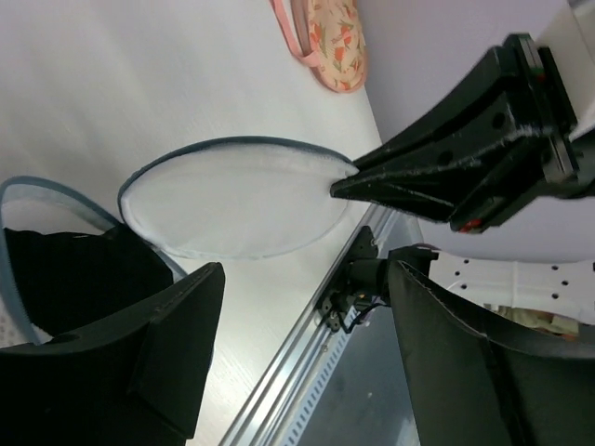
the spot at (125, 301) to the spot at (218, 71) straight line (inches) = 10.7
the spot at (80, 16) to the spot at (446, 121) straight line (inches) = 11.7
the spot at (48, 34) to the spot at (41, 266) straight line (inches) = 7.0
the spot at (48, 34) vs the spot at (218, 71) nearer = spot at (48, 34)
